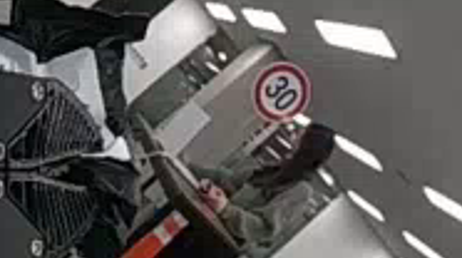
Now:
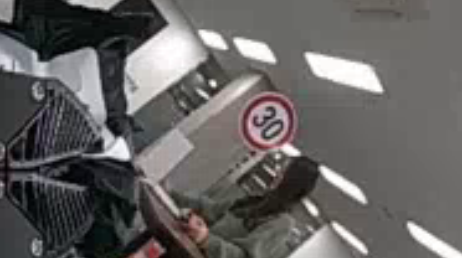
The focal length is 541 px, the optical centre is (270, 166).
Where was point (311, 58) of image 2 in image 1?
[322, 25]
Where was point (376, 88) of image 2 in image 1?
[388, 53]
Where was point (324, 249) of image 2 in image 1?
[339, 218]
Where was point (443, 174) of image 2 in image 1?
[459, 138]
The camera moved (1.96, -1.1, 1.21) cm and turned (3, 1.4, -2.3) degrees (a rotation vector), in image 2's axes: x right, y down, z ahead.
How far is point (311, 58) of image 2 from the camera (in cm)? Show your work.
Match in image 1: (322, 25)
Lens distortion: small
Without the rotation = (322, 25) rotated by (-3, -1.4, 2.3) degrees = (313, 57)
Disparity in x = 313 - 311 = 2 px, too small to triangulate
Depth by eye: about 494.0 cm
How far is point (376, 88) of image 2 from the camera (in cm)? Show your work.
Match in image 1: (388, 53)
Lens distortion: small
Without the rotation = (388, 53) rotated by (-3, -1.4, 2.3) degrees = (377, 87)
Disparity in x = 377 - 376 = 1 px, too small to triangulate
Depth by eye: about 422.3 cm
